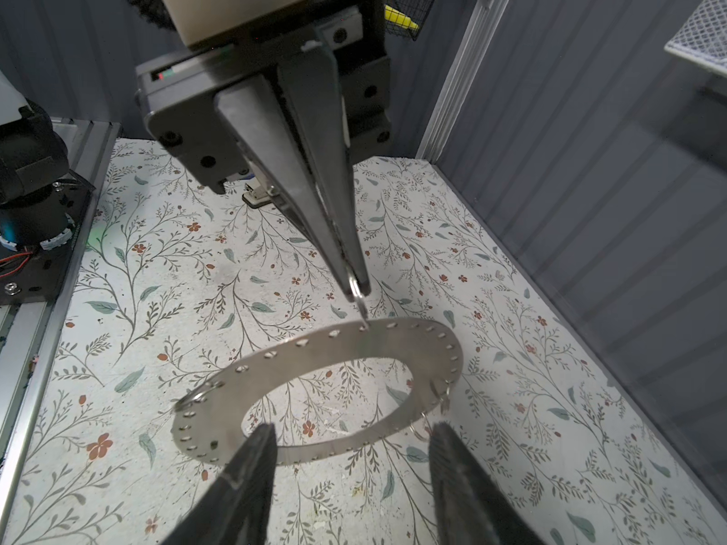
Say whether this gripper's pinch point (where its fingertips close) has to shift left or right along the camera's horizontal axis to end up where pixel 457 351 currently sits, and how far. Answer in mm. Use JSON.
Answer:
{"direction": "right", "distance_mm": 44}

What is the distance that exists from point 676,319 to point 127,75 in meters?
0.97

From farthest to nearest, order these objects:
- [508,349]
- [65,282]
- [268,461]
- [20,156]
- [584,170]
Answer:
[584,170] > [508,349] > [65,282] > [20,156] > [268,461]

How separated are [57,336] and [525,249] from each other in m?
0.76

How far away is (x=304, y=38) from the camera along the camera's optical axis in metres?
0.11

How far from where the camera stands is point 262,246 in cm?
47.6

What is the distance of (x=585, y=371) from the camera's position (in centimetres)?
49.0

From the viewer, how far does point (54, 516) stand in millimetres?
234

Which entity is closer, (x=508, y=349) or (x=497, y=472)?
(x=497, y=472)

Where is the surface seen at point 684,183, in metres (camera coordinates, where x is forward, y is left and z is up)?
(0.429, -0.439, 0.114)

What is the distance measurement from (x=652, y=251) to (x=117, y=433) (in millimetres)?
703

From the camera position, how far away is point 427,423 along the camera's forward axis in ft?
1.20

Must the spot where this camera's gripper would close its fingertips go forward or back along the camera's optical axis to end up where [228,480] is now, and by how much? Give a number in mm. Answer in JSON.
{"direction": "back", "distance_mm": 27}

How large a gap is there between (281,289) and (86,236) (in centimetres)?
26.7

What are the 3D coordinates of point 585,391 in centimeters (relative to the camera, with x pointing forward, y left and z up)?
(46.3, -32.5, -16.4)

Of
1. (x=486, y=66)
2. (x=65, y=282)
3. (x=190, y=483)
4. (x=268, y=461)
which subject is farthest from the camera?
(x=486, y=66)

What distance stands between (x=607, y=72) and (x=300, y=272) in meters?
0.58

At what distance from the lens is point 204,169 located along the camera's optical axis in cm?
13.8

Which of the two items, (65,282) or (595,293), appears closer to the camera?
(65,282)

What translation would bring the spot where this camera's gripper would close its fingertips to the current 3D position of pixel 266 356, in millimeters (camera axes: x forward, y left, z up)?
(14, 31, 20)

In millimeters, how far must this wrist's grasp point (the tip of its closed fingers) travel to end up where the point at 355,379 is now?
291

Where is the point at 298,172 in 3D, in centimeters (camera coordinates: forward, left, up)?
(10.6, 2.3, 3.3)

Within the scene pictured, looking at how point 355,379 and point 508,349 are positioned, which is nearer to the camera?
point 355,379

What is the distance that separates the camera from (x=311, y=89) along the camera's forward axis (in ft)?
0.35

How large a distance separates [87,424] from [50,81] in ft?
1.90

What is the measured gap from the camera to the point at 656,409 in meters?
0.48

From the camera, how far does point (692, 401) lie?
0.44 m
